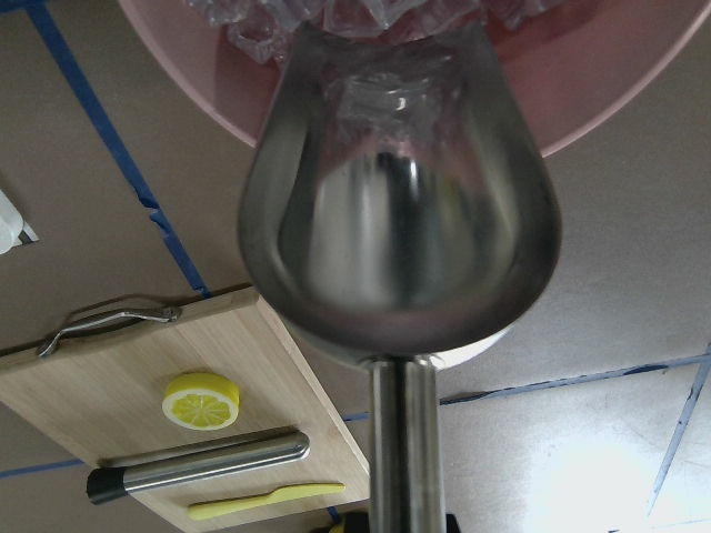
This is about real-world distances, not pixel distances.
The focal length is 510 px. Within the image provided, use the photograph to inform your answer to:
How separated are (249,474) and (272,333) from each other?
213 millimetres

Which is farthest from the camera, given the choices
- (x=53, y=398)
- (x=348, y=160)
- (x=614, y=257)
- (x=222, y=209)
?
(x=53, y=398)

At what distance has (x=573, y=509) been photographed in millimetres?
666

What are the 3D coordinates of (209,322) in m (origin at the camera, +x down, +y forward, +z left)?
(0.042, 0.370, 0.106)

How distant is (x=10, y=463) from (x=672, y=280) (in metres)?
0.628

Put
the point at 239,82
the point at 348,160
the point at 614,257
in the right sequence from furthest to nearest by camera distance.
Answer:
the point at 614,257 > the point at 239,82 > the point at 348,160

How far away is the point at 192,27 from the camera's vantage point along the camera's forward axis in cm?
18.5

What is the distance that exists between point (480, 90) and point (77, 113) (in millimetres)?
231

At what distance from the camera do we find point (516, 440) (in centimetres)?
53.9

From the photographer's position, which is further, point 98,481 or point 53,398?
point 98,481

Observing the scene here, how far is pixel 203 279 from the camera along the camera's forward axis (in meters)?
0.365

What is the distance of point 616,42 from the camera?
0.194 m

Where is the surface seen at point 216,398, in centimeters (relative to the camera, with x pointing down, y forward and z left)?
(10.5, 40.4, 11.1)

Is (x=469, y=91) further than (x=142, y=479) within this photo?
No

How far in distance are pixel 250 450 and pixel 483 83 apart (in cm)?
40.5

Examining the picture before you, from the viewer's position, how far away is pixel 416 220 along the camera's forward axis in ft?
0.421

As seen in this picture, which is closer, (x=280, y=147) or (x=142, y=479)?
(x=280, y=147)

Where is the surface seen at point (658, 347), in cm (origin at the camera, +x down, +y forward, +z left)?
(7.2, 44.7, -26.3)

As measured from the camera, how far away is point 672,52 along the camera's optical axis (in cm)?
17.7

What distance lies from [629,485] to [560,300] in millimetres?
379

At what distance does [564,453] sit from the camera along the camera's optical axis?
0.566 metres

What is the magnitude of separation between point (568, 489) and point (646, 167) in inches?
18.08

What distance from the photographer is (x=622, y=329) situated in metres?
0.428
